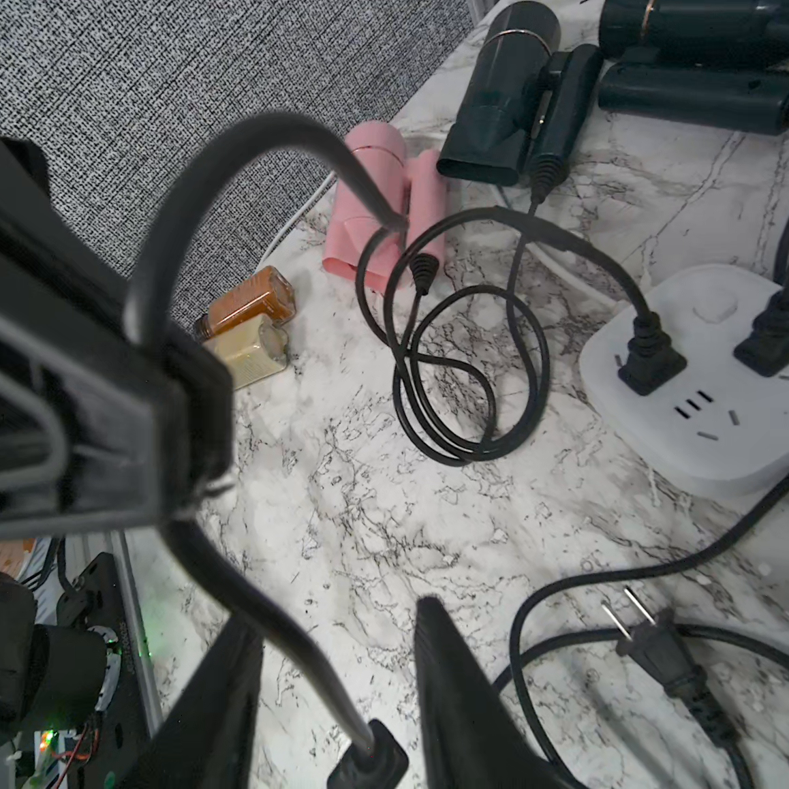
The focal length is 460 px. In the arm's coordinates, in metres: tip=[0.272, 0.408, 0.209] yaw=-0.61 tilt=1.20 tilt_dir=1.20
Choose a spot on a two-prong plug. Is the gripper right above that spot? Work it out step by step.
Two-prong plug: at (653, 645)
Where the gripper would land: (544, 706)
Error right in the image ≈ 0.055 m
Error up in the image ≈ 0.018 m
Image right, in the arm's axes = (cos(yaw), sin(yaw)) = (cos(-0.61), sin(-0.61)) = (0.820, -0.573)
Image up, in the arm's axes = (-sin(yaw), cos(yaw)) = (0.573, 0.820)
Move = error right * image right + error up * image up = 0.055 * (0.820, -0.573) + 0.018 * (0.573, 0.820) = (0.055, -0.017) m
New position = tip + move = (0.272, 0.408) + (0.055, -0.017) = (0.327, 0.391) m
Distance to move = sqrt(0.055^2 + (-0.017)^2) = 0.058 m
Lined up (within 0.02 m)? 0.058 >= 0.02, so no
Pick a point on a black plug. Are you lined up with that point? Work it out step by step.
Black plug: at (780, 338)
Where the gripper would land: (544, 706)
Error right in the image ≈ 0.143 m
Error up in the image ≈ 0.120 m
Image right, in the arm's axes = (cos(yaw), sin(yaw)) = (cos(-0.61), sin(-0.61)) = (0.820, -0.573)
Image up, in the arm's axes = (-sin(yaw), cos(yaw)) = (0.573, 0.820)
Move = error right * image right + error up * image up = 0.143 * (0.820, -0.573) + 0.120 * (0.573, 0.820) = (0.186, 0.016) m
New position = tip + move = (0.272, 0.408) + (0.186, 0.016) = (0.458, 0.424) m
Distance to move = sqrt(0.186^2 + 0.016^2) = 0.187 m
Lined up (within 0.02 m)? 0.187 >= 0.02, so no
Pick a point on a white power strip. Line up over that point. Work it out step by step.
White power strip: at (725, 426)
Where the gripper would land: (544, 706)
Error right in the image ≈ 0.114 m
Error up in the image ≈ 0.097 m
Image right, in the arm's axes = (cos(yaw), sin(yaw)) = (cos(-0.61), sin(-0.61)) = (0.820, -0.573)
Image up, in the arm's axes = (-sin(yaw), cos(yaw)) = (0.573, 0.820)
Move = error right * image right + error up * image up = 0.114 * (0.820, -0.573) + 0.097 * (0.573, 0.820) = (0.149, 0.014) m
New position = tip + move = (0.272, 0.408) + (0.149, 0.014) = (0.421, 0.422) m
Distance to move = sqrt(0.149^2 + 0.014^2) = 0.150 m
Lined up to begin with (within 0.02 m)? 0.150 >= 0.02, so no
